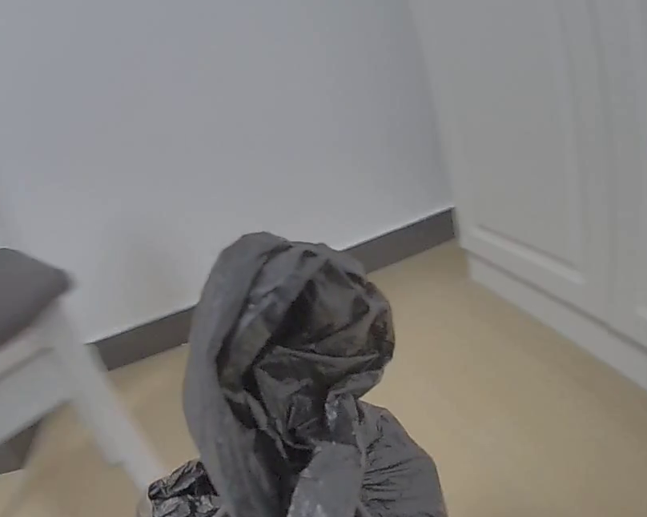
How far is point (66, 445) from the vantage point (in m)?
0.73

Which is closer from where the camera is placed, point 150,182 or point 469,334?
point 469,334

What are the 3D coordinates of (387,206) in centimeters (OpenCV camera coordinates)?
(16.4, -13.2, 104.3)

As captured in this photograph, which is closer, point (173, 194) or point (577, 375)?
point (577, 375)

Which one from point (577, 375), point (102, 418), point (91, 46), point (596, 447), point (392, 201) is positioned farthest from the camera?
point (392, 201)

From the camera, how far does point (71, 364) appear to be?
0.27 metres

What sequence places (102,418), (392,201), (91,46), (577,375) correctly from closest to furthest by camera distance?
1. (102,418)
2. (577,375)
3. (91,46)
4. (392,201)

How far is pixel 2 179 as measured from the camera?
75.4cm

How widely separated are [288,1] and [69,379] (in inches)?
34.10

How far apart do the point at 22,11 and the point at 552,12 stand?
3.191ft

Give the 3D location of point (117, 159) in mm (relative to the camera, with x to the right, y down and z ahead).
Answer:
(-446, -216, 822)

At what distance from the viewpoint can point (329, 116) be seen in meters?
0.93

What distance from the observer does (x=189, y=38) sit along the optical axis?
31.01 inches

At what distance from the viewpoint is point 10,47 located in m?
0.67

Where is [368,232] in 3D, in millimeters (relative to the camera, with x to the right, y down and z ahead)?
(115, -65, 1050)

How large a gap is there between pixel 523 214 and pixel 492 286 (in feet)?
0.81

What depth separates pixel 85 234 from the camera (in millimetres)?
849

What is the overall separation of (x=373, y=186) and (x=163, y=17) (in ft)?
2.03

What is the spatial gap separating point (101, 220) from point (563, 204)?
35.50 inches

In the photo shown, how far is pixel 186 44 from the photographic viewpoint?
2.590 ft

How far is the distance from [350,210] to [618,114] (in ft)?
2.17

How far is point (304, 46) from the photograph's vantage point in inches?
33.95
